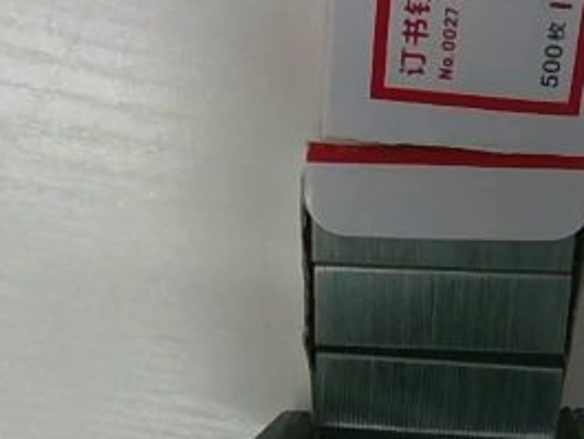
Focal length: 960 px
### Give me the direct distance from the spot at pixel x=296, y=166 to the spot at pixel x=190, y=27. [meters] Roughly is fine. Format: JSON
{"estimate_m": 0.02}

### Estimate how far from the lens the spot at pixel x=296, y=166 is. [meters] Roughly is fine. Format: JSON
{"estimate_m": 0.14}

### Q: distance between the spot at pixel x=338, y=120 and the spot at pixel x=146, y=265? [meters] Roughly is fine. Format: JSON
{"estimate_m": 0.04}

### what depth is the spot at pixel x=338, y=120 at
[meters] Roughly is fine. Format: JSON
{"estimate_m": 0.12}

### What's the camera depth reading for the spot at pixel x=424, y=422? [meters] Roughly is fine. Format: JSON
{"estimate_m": 0.14}

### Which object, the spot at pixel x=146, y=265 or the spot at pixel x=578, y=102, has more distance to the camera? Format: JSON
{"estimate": "spot at pixel x=146, y=265"}

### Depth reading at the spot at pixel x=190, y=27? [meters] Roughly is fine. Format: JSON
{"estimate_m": 0.13}

